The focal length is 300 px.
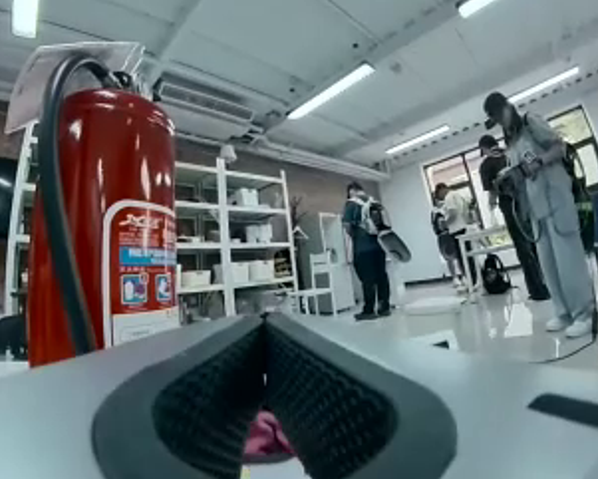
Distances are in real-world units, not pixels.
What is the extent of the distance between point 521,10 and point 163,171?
429.1 centimetres

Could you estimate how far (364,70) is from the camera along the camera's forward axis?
280.9cm

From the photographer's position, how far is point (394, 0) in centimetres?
227.8

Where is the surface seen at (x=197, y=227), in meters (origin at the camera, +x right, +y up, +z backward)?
(-1.274, 0.127, -3.657)

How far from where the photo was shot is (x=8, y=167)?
6.247ft

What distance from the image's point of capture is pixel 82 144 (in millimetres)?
188

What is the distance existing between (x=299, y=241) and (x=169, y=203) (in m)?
4.265

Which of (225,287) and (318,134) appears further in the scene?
(318,134)

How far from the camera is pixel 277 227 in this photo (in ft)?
13.872

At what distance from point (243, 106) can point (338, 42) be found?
1470 mm

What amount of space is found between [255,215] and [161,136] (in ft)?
12.031

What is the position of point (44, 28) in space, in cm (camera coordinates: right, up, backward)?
(-237.8, 188.2, -175.6)

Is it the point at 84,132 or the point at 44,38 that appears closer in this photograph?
the point at 84,132

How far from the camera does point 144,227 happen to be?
0.212 m

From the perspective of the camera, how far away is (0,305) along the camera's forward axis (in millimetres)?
2047

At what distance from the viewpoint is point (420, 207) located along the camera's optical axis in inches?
246.36

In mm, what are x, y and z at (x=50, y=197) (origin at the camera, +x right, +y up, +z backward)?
(-150, 19, -146)

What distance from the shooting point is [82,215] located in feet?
0.593

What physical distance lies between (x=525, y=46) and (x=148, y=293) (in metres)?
5.062

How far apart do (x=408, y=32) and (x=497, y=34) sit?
1352 millimetres

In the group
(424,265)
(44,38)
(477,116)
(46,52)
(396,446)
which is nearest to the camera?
(396,446)

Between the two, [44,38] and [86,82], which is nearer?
[86,82]

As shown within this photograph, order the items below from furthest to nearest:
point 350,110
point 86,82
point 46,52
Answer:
point 350,110 → point 86,82 → point 46,52
